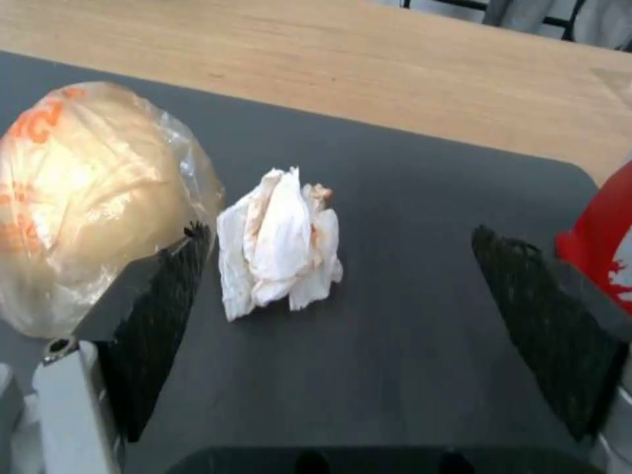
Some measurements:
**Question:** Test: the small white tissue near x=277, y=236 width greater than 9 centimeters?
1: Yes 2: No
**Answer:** 2

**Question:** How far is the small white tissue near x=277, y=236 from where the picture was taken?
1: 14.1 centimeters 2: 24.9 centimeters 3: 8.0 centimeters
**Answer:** 1

